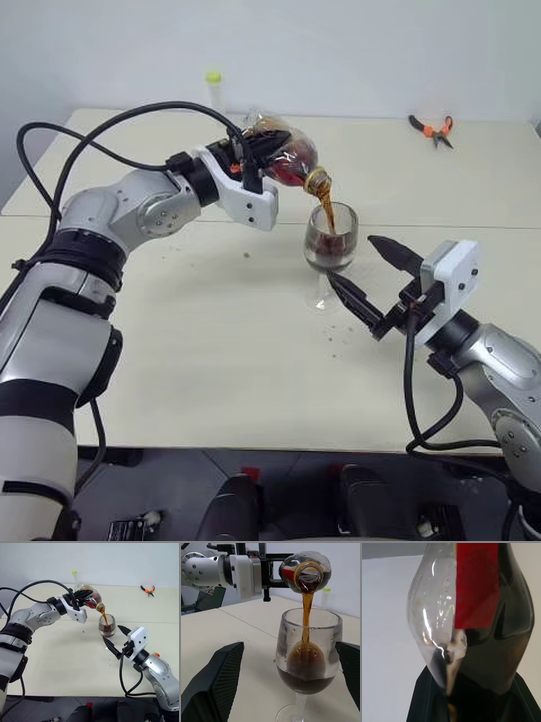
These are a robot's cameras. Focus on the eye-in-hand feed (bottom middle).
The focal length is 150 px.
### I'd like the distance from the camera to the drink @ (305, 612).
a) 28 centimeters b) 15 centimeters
b) 15 centimeters

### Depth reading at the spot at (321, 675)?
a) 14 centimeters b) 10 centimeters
a) 14 centimeters

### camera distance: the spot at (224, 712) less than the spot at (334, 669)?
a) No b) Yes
b) Yes

